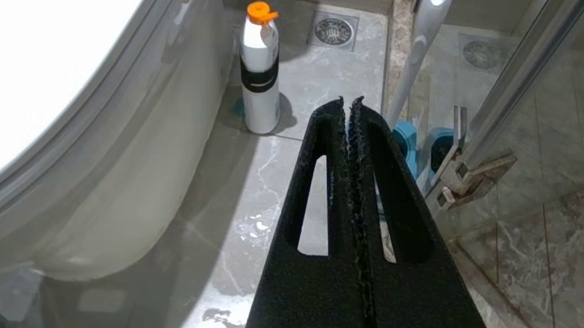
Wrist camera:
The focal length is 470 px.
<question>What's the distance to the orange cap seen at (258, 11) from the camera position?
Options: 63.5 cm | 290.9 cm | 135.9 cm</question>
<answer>63.5 cm</answer>
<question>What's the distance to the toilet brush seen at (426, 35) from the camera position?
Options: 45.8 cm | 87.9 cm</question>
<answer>45.8 cm</answer>
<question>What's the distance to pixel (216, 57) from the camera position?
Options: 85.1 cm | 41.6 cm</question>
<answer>85.1 cm</answer>
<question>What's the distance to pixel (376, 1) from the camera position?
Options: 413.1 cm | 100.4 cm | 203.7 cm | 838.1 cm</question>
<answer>100.4 cm</answer>
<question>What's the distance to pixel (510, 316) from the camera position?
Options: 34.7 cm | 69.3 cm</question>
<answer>69.3 cm</answer>
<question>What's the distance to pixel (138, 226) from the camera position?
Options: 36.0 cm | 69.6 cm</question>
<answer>69.6 cm</answer>
